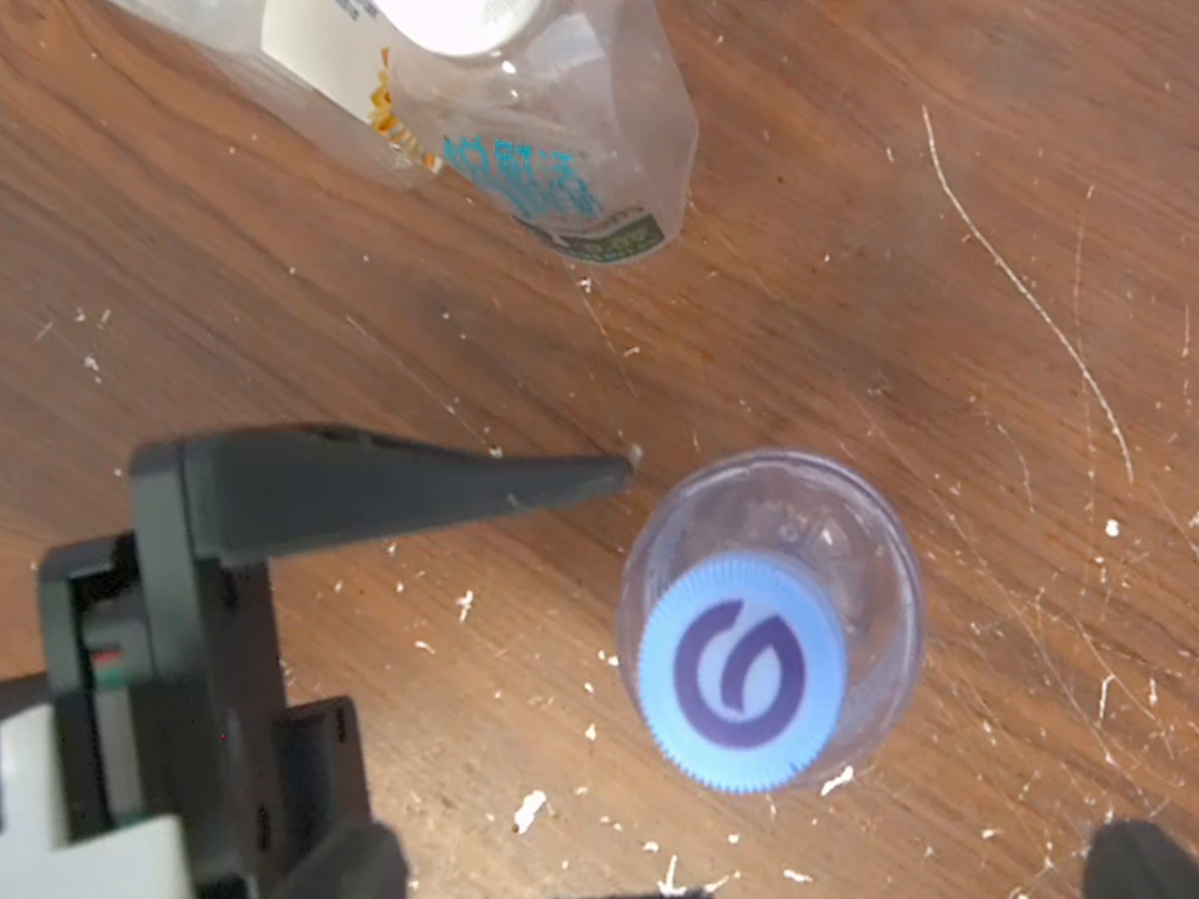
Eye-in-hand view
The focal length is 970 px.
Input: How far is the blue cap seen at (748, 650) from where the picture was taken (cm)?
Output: Looks like 14.9 centimetres.
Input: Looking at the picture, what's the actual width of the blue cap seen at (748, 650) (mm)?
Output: It measures about 32 millimetres.
